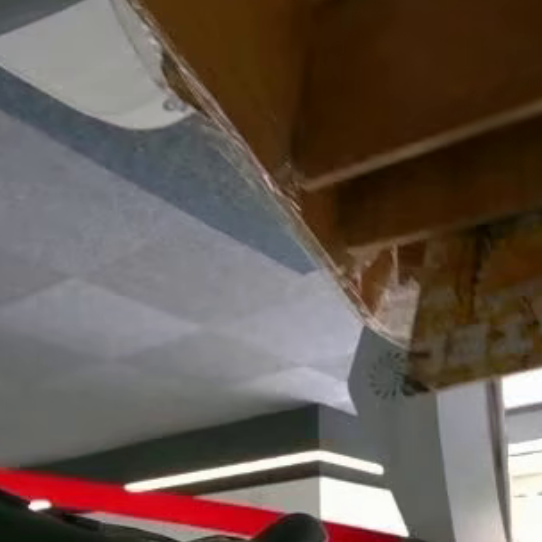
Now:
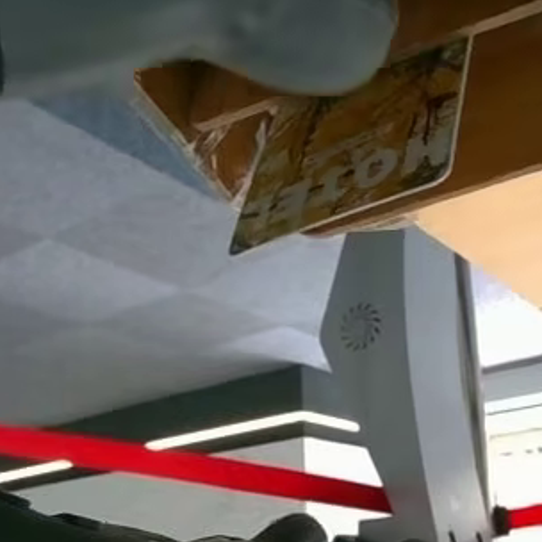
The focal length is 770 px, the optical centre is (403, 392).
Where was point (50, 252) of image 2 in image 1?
[78, 290]
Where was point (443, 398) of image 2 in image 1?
[470, 447]
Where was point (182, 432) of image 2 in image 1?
[193, 470]
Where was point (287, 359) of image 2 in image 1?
[306, 398]
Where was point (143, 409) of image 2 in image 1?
[153, 446]
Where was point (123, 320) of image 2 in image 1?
[145, 356]
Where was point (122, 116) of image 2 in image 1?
[157, 162]
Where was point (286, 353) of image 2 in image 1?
[304, 393]
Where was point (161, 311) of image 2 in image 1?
[182, 348]
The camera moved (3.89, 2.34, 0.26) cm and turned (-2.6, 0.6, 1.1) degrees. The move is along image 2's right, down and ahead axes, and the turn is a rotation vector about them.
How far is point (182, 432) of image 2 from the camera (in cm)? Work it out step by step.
Same point in image 1: (193, 470)
Lens distortion: small
With the camera's turn undone = (193, 470) rotated by (2.6, -0.6, -1.1) degrees = (186, 439)
Disparity in y = 439 - 432 = 7 px, too small to triangulate
Depth ≈ 400.5 cm
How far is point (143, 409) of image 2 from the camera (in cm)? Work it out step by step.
Same point in image 1: (153, 446)
Lens distortion: small
With the camera's turn undone = (153, 446) rotated by (2.6, -0.6, -1.1) degrees = (145, 416)
Disparity in y = 416 - 409 = 7 px, too small to triangulate
Depth ≈ 418.0 cm
